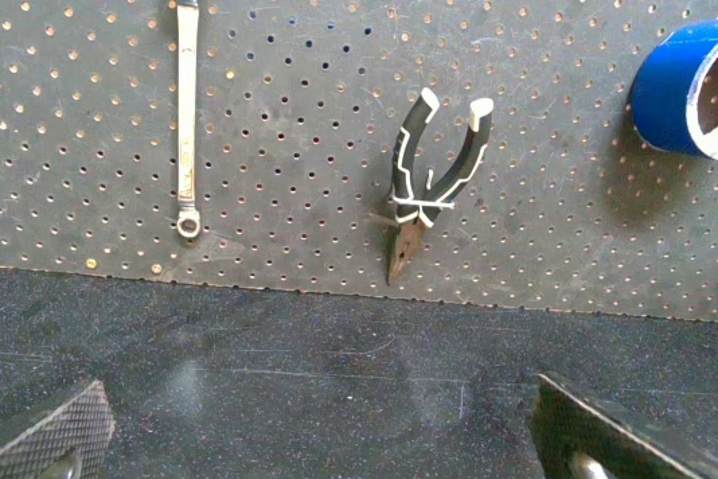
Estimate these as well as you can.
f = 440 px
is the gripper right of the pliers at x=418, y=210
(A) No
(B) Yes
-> (A) No
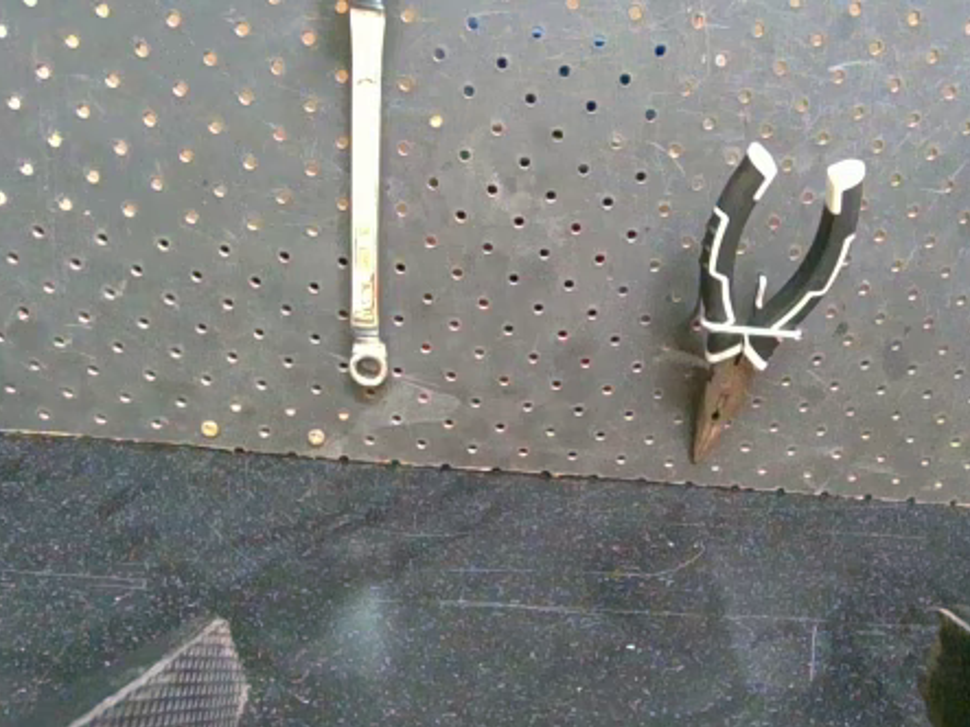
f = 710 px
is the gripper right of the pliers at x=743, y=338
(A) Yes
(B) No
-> (B) No
